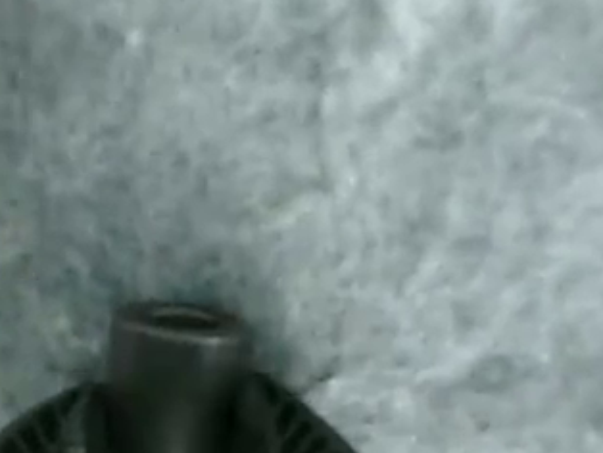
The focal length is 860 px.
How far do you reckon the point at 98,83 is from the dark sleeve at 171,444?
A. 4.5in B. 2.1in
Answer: B
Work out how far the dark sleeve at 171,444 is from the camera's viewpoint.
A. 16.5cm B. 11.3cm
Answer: B
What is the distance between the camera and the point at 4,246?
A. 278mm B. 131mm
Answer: B
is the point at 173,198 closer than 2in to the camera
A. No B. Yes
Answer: A
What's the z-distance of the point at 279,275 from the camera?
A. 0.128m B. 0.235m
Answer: A
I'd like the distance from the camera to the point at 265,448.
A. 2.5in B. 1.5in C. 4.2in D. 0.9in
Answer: C
